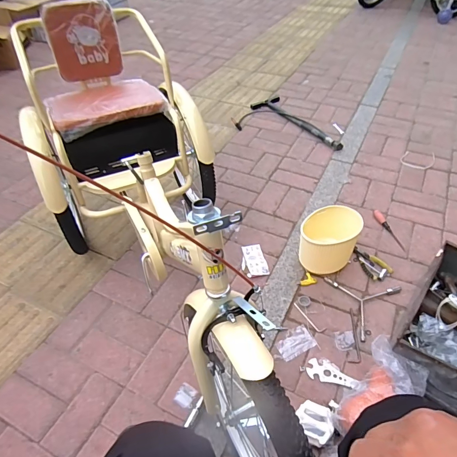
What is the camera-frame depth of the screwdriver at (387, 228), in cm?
130.3
